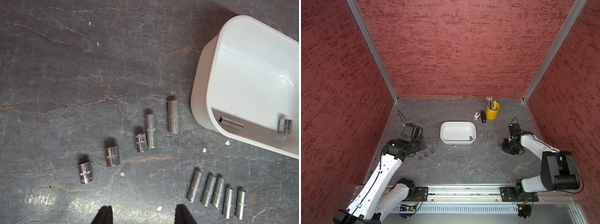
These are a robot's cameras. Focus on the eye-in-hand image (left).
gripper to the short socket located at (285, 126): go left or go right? Right.
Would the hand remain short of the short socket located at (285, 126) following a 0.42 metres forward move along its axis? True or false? False
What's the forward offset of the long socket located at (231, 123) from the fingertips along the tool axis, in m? 0.206 metres or so.
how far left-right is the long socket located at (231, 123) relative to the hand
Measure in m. Best guess: 0.157 metres to the right.
